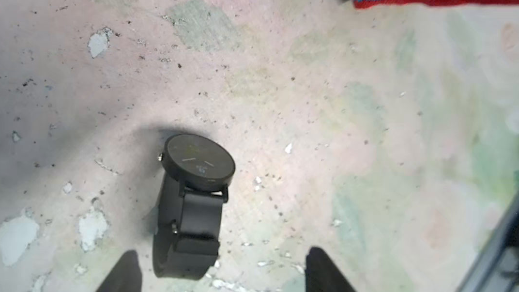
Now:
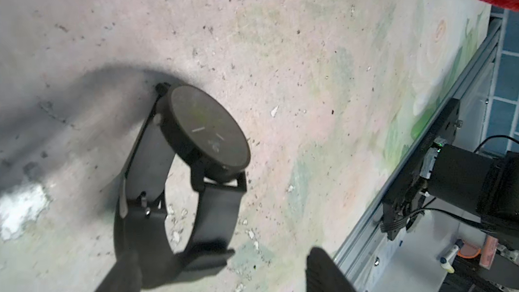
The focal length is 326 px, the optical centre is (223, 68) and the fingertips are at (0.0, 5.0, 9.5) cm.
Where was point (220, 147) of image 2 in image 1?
[207, 169]
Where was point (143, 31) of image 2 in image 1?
[153, 105]
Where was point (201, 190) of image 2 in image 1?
[182, 195]
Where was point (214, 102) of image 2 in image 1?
[211, 143]
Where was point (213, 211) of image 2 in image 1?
[193, 210]
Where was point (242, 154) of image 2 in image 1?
[226, 171]
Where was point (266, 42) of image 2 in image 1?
[260, 93]
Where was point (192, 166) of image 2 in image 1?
[178, 181]
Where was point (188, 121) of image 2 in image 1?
[179, 155]
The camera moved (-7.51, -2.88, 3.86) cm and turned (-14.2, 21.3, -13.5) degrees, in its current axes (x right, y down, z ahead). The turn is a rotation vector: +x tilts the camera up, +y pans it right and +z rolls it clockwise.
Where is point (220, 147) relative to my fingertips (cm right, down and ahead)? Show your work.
Same point in image 1: (207, 169)
Lens distortion: small
Corrected for the turn = (207, 169) rotated by (14.2, -21.3, 13.5) degrees = (66, 69)
Shift in x = 66 − 220 = -154 px
Pixels from centre = 66 − 223 = -157 px
Depth = (focal length × move right − pixels from centre × move ahead) / shift = (326 × (-7.51) − (-157) × 3.86) / (-154) = (-2448.26 − (-606.02)) / (-154) = -1842.24 / (-154) = 12.0 cm
Right of the camera ≈ -0.1 cm
Down from the camera ≈ 2.7 cm
Offset = (right, down, depth) − fingertips = (-0.1, 2.7, 12.0) − (0.0, 5.0, 9.5) = (-0.1, -2.3, 2.5) cm
Would closing now pinch that exact spot? no
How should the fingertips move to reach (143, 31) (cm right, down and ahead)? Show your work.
Same point in image 1: (153, 105)
Lens distortion: small
Corrected for the turn = (153, 105) rotated by (14.2, -21.3, 13.5) degrees = (9, -14)
Shift in x = 9 − 143 = -134 px
Pixels from centre = 9 − 223 = -214 px
Depth = (focal length × move right − pixels from centre × move ahead) / shift = (326 × (-7.51) − (-214) × 3.86) / (-134) = (-2448.26 − (-826.04)) / (-134) = -1622.22 / (-134) = 12.1 cm
Right of the camera = (x − centre x) × depth / focal length = (143 − 223) × 12.1 / 326 = -3.0 cm
Down from the camera = (y − centre y) × depth / focal length = (31 − 68) × 12.1 / 326 = -1.4 cm
Offset = (right, down, depth) − fingertips = (-3.0, -1.4, 12.1) − (0.0, 5.0, 9.5) = (-3.0, -6.4, 2.6) cm
Would closing now pinch that exact spot? no
